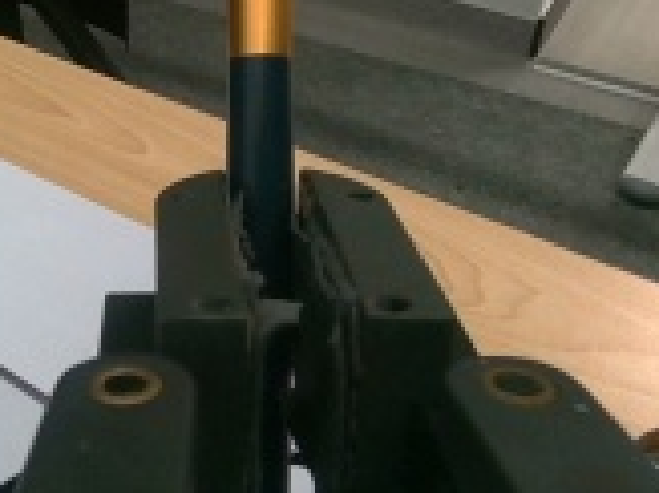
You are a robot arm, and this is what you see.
Query: When you look at this picture and think about how far things are from the camera, which would you say is nearer, the surface at (x=555, y=292) or the surface at (x=159, y=34)?
Result: The surface at (x=555, y=292)
Query: Where along the depth axis is the surface at (x=321, y=301), counting from the camera?
Result: 3.4in
Query: How far away does the surface at (x=329, y=309) sit from the point where this was shot?
Result: 3.3in
Query: How far back from the lens is the surface at (x=551, y=2)?
Result: 65.9in
Query: Based on this photo, what's the distance between the surface at (x=179, y=490) and the surface at (x=527, y=252)?
Result: 12.7in
Query: Tell me the distance from the viewpoint to the surface at (x=179, y=490).
Result: 2.4in
